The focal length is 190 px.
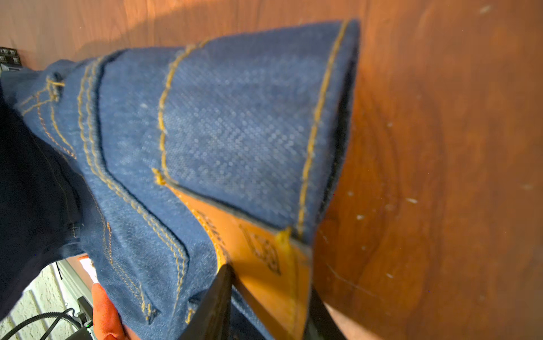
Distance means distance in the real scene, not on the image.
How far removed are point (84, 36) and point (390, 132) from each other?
0.238m

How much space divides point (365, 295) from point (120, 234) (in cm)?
15.7

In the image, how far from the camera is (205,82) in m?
0.066

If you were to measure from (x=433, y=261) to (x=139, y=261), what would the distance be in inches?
6.90

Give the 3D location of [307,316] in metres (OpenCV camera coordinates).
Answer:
(0.017, 0.051, 0.069)

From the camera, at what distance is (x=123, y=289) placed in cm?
18.5

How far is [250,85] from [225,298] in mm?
71

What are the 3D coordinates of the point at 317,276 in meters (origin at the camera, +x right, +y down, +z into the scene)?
(0.026, 0.048, 0.088)

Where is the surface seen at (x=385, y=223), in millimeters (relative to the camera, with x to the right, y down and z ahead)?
(44, 19, 68)

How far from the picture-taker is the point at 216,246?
0.093 meters

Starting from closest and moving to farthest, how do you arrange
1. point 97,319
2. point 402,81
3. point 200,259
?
1. point 402,81
2. point 200,259
3. point 97,319

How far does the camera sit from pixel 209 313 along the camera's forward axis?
2.51 inches

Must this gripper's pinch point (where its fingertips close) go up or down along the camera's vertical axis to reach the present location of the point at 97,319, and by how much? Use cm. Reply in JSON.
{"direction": "down", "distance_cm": 16.1}

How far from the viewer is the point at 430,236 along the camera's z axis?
2.43 inches

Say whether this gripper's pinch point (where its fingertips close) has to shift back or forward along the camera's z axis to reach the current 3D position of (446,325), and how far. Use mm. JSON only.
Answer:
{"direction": "back", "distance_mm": 30}

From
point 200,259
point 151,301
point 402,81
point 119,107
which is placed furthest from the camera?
point 151,301

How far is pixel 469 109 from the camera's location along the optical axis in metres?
0.051

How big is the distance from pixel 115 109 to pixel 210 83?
51mm

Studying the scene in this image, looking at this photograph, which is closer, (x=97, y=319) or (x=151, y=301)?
(x=151, y=301)

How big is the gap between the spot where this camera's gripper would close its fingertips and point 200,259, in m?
0.041

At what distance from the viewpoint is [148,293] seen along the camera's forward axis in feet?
0.501

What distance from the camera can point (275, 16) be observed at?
7.2 centimetres

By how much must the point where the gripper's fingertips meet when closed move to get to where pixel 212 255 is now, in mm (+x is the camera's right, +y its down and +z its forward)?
(-26, -4, 12)

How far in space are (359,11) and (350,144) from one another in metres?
0.039

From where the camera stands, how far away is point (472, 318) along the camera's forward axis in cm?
6.0

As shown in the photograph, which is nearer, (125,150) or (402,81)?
(402,81)
